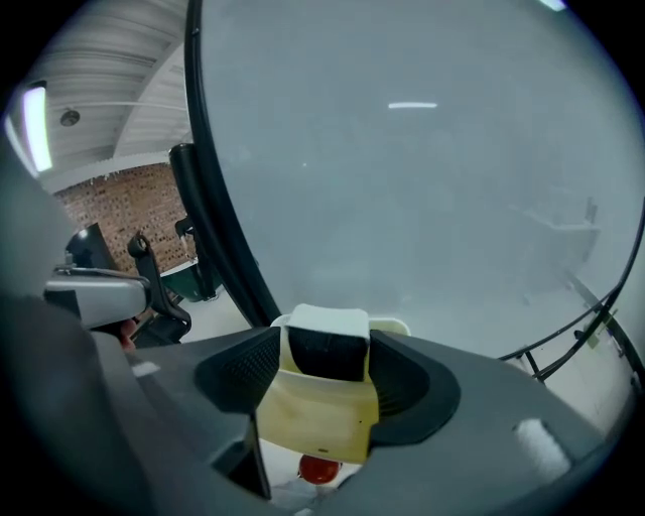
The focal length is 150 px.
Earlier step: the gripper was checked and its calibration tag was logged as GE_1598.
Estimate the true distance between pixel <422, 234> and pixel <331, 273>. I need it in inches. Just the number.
2.3
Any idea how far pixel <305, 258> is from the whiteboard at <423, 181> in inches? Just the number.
3.1
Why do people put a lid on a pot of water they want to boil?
It traps heat, so it boils sooner.
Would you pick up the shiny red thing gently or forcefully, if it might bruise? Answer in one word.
Gently
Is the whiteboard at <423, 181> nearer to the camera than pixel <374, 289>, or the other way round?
whiteboard at <423, 181>
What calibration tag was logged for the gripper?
GE_1598
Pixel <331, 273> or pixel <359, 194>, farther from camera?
pixel <331, 273>
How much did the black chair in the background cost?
Can't tell from a photo.
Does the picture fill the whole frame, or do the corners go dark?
The corners fade to black, as with a fisheye lens.
